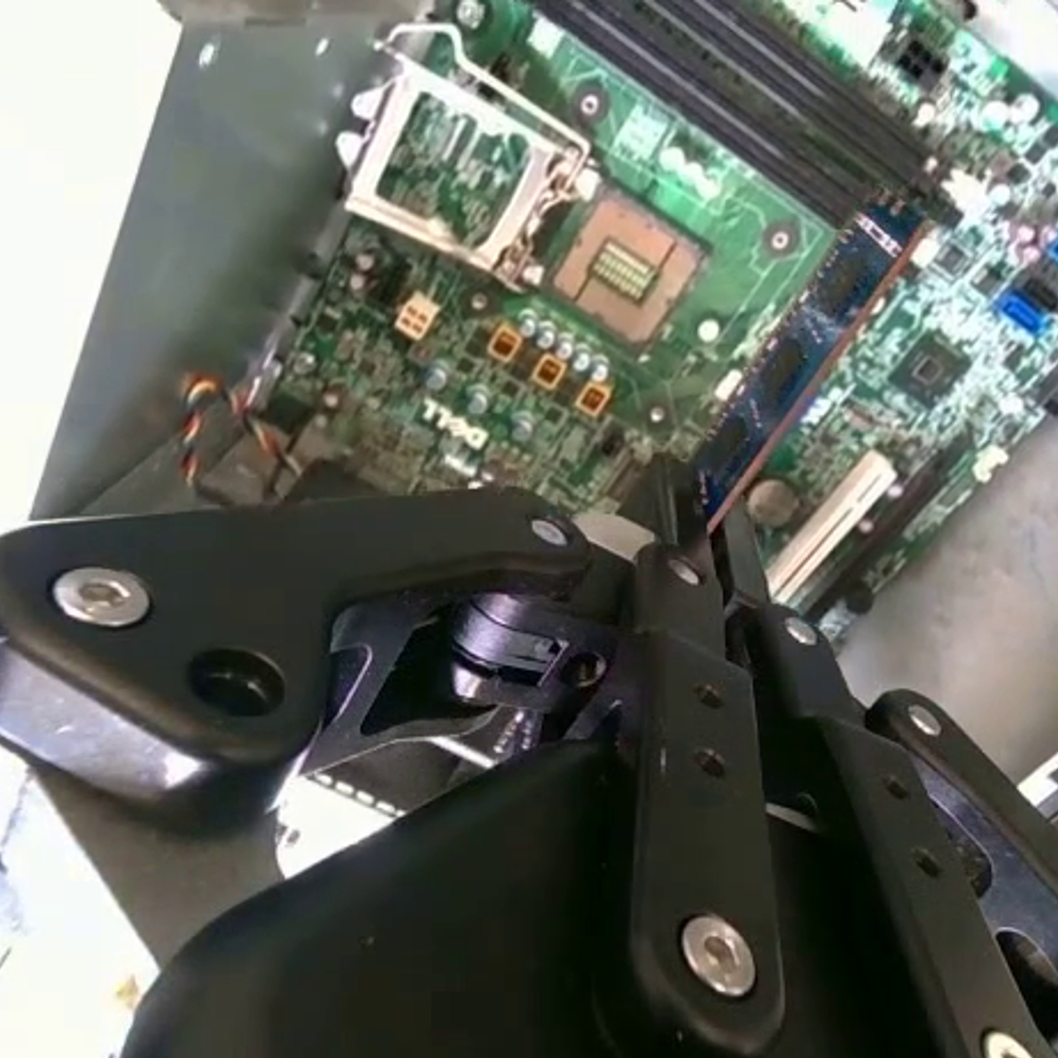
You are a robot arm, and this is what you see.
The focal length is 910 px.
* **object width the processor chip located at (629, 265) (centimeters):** 3.9
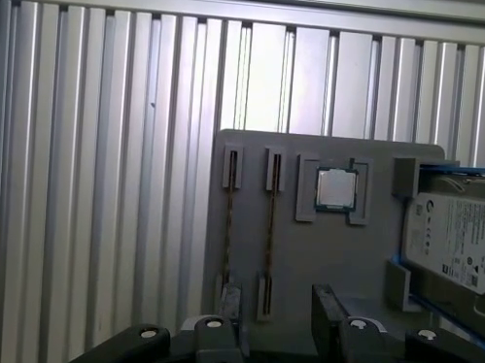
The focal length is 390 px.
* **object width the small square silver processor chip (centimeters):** 3.3
